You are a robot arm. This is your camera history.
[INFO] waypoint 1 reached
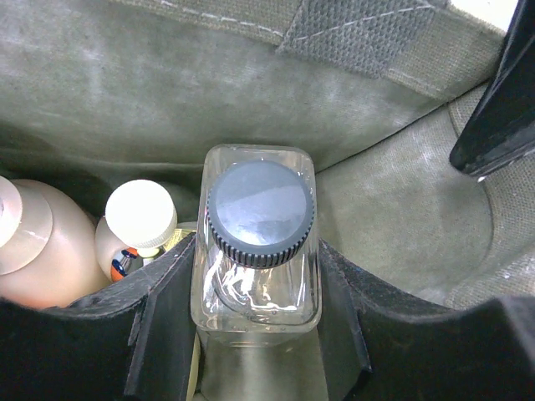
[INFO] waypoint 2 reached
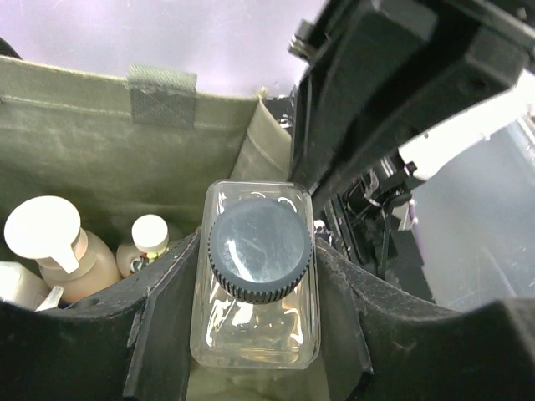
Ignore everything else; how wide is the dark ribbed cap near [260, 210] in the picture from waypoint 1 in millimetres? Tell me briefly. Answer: About 33 millimetres across.
